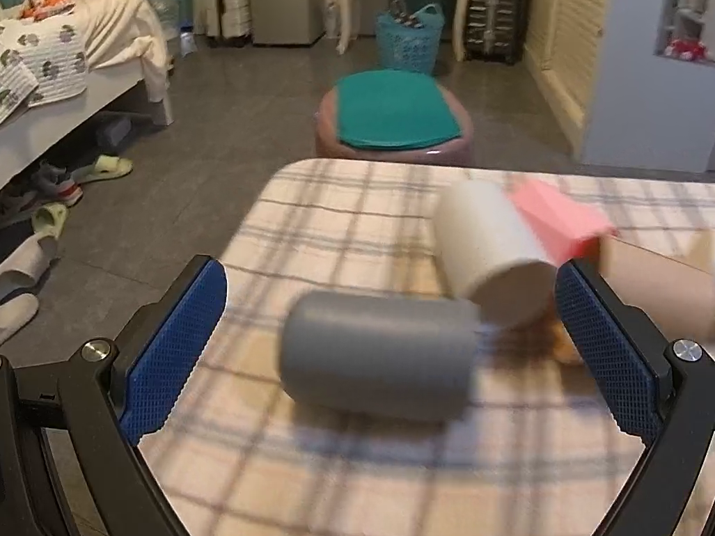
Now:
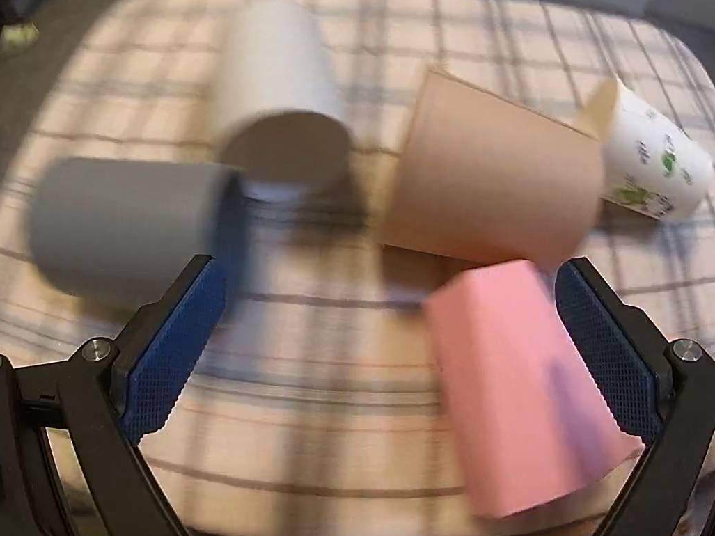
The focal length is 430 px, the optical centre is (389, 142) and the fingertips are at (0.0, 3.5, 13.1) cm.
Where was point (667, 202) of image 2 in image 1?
out of view
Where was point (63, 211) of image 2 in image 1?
[323, 337]
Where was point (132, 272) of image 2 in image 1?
[413, 384]
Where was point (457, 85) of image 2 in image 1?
[621, 244]
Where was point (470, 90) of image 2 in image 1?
[630, 245]
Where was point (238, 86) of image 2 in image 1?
[481, 243]
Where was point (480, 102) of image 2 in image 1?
[639, 252]
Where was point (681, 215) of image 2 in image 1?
out of view
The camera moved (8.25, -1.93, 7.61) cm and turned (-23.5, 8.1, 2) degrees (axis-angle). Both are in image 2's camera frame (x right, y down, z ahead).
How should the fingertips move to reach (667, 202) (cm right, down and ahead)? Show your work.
In image 1: out of view, so can't triangulate
Depth ≈ 20.4 cm
Right of the camera ≈ 15.7 cm
Down from the camera ≈ 3.4 cm
Offset = (right, down, depth) − fingertips = (15.7, 3.4, 20.4) − (0.0, 3.5, 13.1) = (15.7, -0.1, 7.3) cm
Between the fingers? no
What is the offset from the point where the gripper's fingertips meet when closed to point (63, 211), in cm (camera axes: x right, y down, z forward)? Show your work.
In image 1: (323, 337)
Lens distortion: too large to triangulate
Depth ≈ 13.8 cm
Right of the camera ≈ -13.4 cm
Down from the camera ≈ 2.8 cm
Offset = (right, down, depth) − fingertips = (-13.4, 2.8, 13.8) − (0.0, 3.5, 13.1) = (-13.4, -0.7, 0.7) cm
Between the fingers? no
